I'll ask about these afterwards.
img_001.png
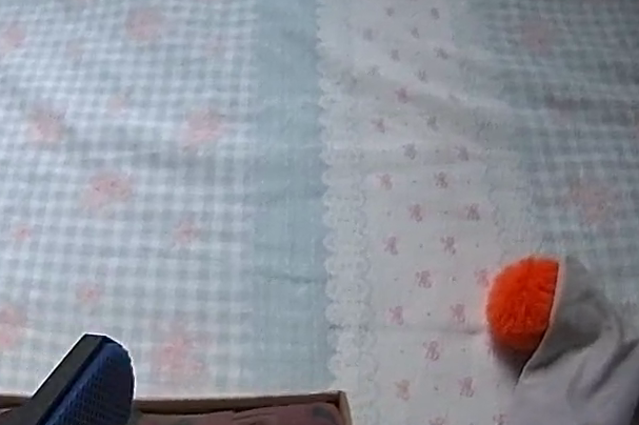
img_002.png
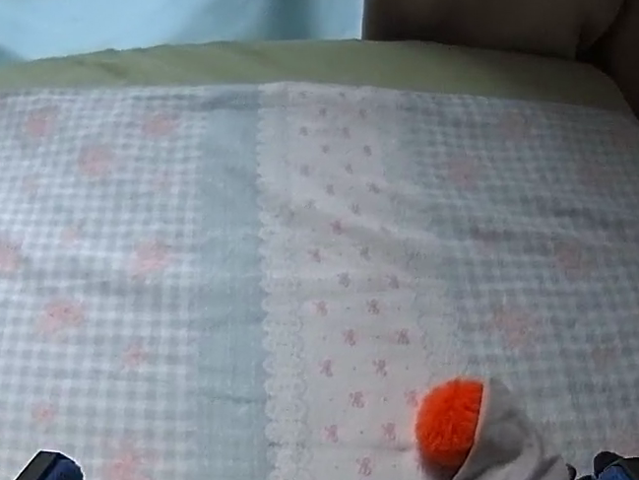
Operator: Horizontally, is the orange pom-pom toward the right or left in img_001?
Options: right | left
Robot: right
